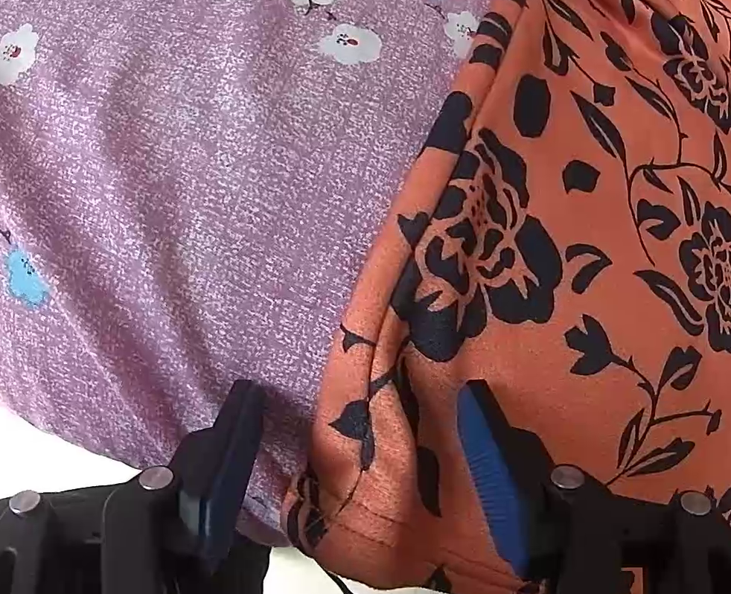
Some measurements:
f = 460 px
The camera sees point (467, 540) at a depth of 121 millimetres.
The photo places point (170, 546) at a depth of 63 millimetres.
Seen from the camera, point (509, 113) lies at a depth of 136 millimetres.
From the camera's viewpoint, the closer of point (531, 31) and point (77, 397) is point (77, 397).
